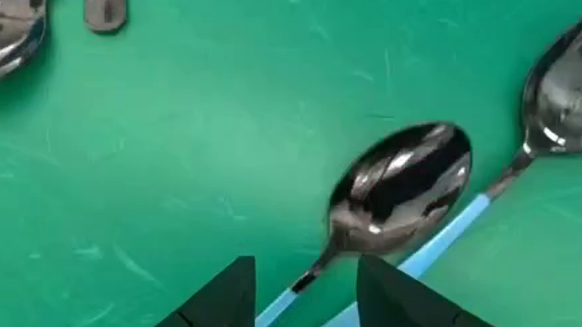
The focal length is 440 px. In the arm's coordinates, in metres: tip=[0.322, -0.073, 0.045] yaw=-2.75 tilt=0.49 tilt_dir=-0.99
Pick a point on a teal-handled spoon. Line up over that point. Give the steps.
Teal-handled spoon: pixel (400, 189)
Going straight down, the gripper lands at: (303, 270)
Offset right in the image ≈ 0.033 m
Offset up in the image ≈ 0.027 m
Image right, in the arm's axes = (cos(yaw), sin(yaw)) = (cos(-2.75), sin(-2.75)) = (-0.924, -0.382)
Image up, in the arm's axes = (-sin(yaw), cos(yaw)) = (0.382, -0.924)
Move = offset right × image right + offset up × image up = 0.033 × (-0.924, -0.382) + 0.027 × (0.382, -0.924) = (-0.020, -0.038) m
Target = tip + move = (0.322, -0.073) + (-0.020, -0.038) = (0.302, -0.111) m
Length of the move = √((-0.020)² + (-0.038)²) = 0.043 m
Lined up to begin with (within 0.02 m)? 0.043 ≥ 0.02, so no
